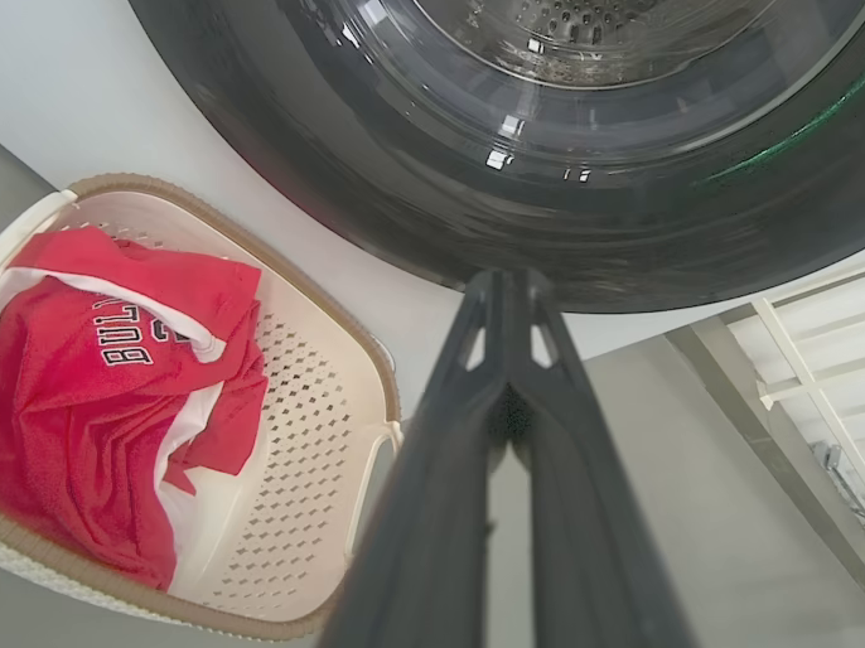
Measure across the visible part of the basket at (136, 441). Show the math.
True span: about 25.4 cm
Edge pixels: (72, 596), (229, 220)
Span in the image = sqrt((229 - 72)^2 + (596 - 220)^2) = 407 px
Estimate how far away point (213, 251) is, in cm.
46.9
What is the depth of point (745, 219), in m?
0.386
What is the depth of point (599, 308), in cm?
43.7
